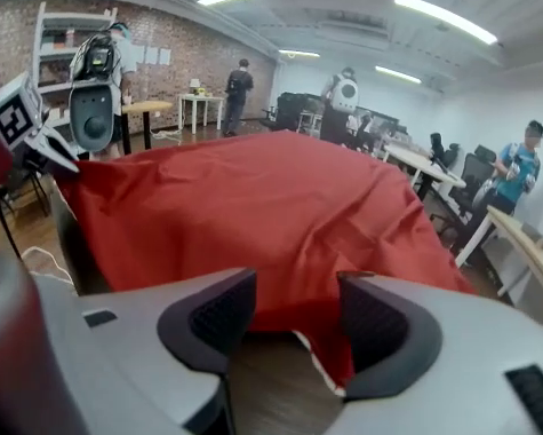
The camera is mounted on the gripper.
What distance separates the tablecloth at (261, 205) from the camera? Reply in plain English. The depth is 0.35 m.
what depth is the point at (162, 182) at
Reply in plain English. 0.35 m or so.
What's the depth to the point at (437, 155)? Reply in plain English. The camera is 2.19 m from the point at (437, 155).
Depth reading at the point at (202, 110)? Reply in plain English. It's about 3.65 m away.
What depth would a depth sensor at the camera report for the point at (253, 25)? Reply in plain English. Depth: 2.78 m.
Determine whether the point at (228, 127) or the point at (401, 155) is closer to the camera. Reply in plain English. The point at (401, 155) is nearer.
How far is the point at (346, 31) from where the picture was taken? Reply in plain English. 1.91 m from the camera.
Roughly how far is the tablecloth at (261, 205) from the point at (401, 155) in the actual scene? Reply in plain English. Roughly 1.73 m.
